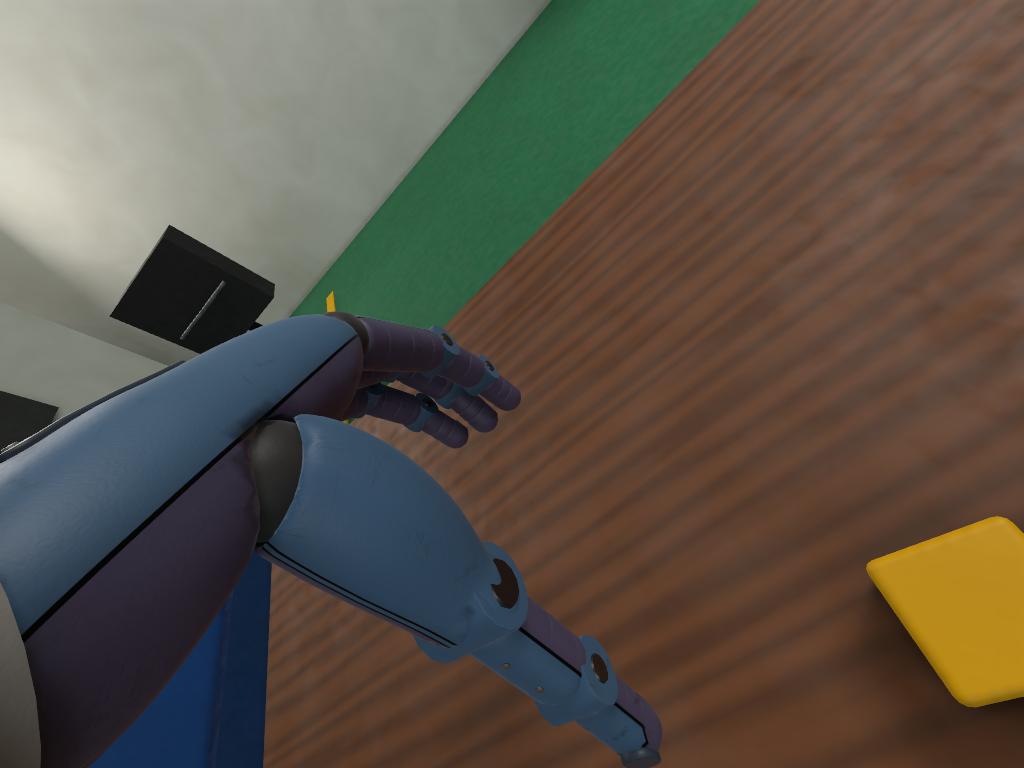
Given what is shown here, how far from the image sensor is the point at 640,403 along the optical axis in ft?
1.070

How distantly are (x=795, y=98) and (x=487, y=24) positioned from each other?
132.77 inches

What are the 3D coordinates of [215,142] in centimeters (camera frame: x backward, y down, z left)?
(-287.5, -152.8, 187.6)

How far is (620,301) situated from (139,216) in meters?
3.791

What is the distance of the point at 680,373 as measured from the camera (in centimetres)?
31.6

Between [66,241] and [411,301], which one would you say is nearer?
[411,301]

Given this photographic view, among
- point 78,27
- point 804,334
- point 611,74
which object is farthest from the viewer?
point 78,27

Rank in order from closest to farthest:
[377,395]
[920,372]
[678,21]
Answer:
1. [377,395]
2. [920,372]
3. [678,21]

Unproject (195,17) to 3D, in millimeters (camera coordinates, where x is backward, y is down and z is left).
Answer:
(-2496, -2013, 1739)

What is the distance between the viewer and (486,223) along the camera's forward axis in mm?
2315

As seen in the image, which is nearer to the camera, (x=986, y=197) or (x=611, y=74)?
(x=986, y=197)

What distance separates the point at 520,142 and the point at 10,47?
8.771ft

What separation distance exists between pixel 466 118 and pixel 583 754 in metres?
3.481

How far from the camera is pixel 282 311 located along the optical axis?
12.226 ft

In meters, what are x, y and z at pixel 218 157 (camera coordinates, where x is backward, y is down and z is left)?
(-2.929, -1.460, 1.892)

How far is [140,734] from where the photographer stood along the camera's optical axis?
1.556 metres

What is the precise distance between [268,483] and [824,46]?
19.03 inches

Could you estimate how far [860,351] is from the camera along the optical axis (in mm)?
251

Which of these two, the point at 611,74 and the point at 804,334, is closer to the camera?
the point at 804,334

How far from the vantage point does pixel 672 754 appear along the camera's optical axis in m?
0.231

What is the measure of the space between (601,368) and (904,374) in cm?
18.3

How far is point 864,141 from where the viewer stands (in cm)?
30.0

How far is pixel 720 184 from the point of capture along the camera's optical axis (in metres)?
0.362
